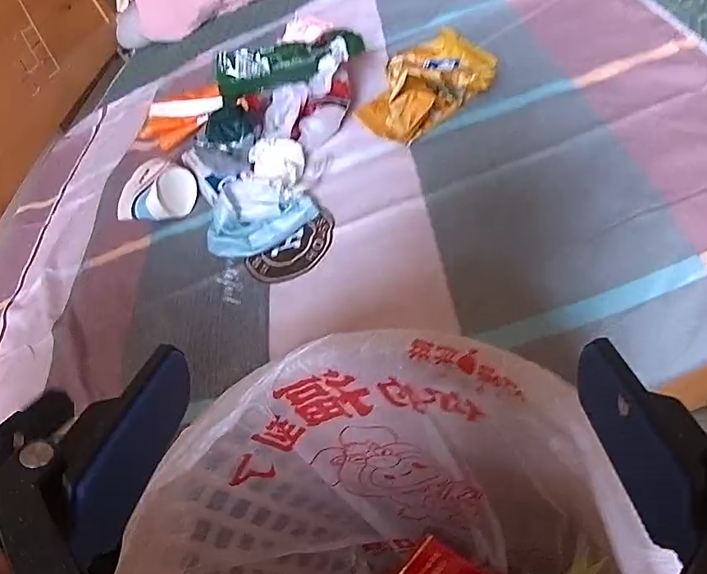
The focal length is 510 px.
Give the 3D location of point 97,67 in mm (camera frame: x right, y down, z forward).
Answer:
(-607, -481, 983)

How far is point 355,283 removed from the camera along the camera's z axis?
1.148 feet

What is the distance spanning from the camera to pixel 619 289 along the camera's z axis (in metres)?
0.264

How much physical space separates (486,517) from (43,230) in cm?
67.6

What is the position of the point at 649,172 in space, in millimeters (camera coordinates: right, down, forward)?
(199, -71, 291)

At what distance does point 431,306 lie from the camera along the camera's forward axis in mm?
314

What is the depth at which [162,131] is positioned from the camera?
23.16 inches

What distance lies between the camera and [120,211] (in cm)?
50.6

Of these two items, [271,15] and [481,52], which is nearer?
[481,52]

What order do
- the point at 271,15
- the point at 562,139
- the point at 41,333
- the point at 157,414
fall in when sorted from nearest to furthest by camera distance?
1. the point at 157,414
2. the point at 562,139
3. the point at 41,333
4. the point at 271,15

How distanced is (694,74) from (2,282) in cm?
85.3

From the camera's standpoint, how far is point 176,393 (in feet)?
0.356

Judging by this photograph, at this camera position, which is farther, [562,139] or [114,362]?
[114,362]

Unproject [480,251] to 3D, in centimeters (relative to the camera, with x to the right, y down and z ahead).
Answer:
(8.2, -2.2, 32.0)

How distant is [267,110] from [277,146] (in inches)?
1.53

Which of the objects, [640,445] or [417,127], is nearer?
[640,445]

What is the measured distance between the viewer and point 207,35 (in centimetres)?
85.0

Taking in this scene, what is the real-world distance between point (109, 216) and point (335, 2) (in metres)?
0.452

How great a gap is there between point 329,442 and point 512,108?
29.3 cm

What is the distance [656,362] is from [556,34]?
336 millimetres

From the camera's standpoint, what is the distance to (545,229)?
0.307 metres

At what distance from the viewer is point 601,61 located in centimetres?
36.8

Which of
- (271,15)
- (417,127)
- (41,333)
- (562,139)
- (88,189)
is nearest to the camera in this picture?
(562,139)
